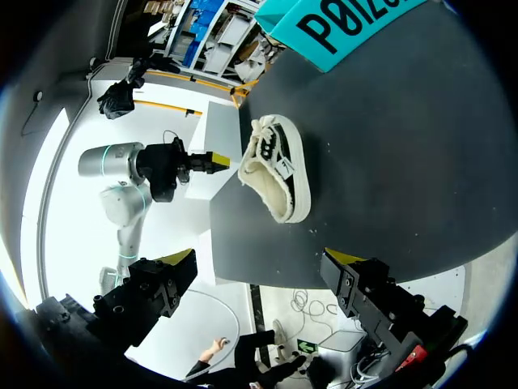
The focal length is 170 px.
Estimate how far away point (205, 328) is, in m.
1.262
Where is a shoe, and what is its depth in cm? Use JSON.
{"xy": [272, 168], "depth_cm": 29.8}
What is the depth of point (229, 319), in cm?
141.5
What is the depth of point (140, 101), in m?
1.140
